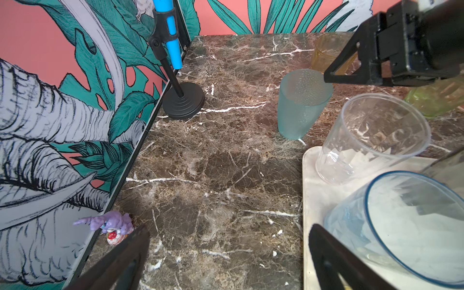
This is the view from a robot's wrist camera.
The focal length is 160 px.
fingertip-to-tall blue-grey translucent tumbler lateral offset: 12.6cm right
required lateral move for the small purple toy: Left
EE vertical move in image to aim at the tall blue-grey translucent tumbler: Up
